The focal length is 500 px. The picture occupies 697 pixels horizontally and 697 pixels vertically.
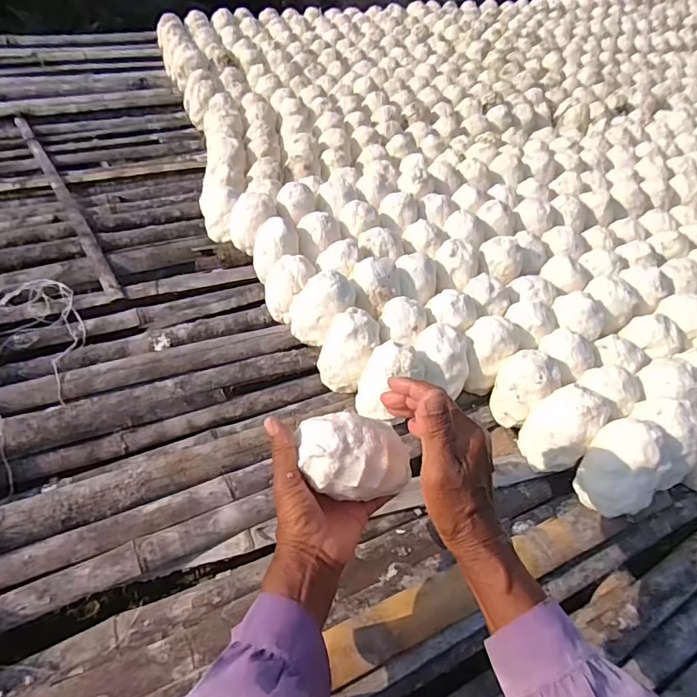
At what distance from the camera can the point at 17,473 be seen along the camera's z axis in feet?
1.95

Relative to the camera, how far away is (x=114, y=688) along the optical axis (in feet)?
1.48

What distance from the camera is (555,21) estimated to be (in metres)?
1.64

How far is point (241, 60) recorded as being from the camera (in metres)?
1.24

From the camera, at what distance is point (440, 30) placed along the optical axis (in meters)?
1.50

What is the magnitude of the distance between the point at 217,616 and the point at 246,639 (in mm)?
179

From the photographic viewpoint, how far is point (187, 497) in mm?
589

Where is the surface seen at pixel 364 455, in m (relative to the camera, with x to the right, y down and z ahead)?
(0.014, 0.096, 0.443)

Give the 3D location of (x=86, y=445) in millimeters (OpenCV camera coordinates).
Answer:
(-331, 123, 628)

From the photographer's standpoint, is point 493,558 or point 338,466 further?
point 338,466

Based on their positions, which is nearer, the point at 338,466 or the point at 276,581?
the point at 276,581

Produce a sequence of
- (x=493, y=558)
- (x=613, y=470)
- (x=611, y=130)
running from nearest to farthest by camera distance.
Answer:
(x=493, y=558) → (x=613, y=470) → (x=611, y=130)

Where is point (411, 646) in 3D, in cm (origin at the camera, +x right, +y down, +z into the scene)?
(6.1, 28.8, 48.0)

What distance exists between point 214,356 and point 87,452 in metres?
0.20

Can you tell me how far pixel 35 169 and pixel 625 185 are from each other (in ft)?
3.86

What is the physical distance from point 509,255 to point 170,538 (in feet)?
2.06

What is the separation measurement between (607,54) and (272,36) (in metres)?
1.01

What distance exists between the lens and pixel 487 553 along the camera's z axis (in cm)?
35.8

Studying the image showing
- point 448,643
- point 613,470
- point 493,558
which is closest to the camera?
point 493,558

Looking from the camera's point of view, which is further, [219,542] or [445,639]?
[219,542]

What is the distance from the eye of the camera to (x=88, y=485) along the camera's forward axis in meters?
0.58

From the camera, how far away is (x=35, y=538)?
0.56 meters

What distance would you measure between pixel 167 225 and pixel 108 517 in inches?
21.79
